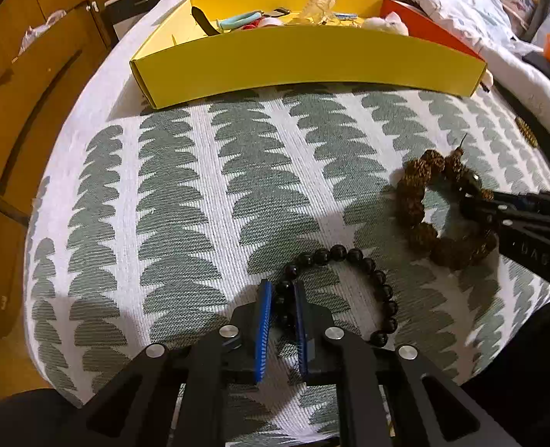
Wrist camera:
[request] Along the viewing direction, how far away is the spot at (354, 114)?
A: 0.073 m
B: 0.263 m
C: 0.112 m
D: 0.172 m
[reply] D
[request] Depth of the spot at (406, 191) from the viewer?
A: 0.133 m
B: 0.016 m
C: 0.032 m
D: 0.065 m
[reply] A
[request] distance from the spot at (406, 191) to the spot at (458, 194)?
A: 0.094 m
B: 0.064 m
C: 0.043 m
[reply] B
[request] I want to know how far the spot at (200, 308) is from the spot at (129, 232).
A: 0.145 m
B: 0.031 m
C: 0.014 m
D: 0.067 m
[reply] D
